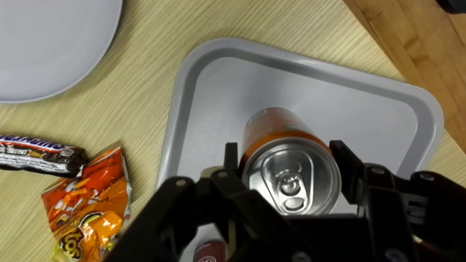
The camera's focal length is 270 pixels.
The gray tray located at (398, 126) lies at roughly 31 cm from the camera.
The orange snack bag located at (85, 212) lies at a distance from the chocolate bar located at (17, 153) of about 11 cm.
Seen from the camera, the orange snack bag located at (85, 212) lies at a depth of 27 cm.
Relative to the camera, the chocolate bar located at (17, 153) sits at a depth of 29 cm.
